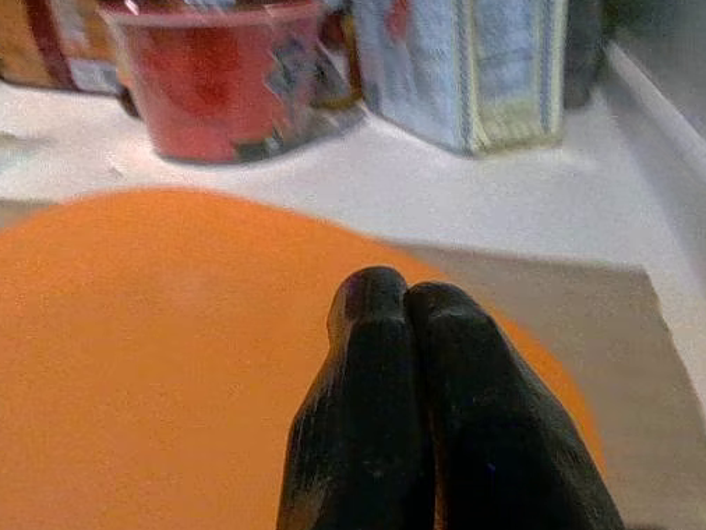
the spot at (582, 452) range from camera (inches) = 2.6
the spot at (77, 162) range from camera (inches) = 13.5
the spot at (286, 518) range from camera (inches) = 2.4
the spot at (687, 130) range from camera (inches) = 10.4
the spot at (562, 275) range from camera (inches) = 8.5
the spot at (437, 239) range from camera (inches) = 9.7
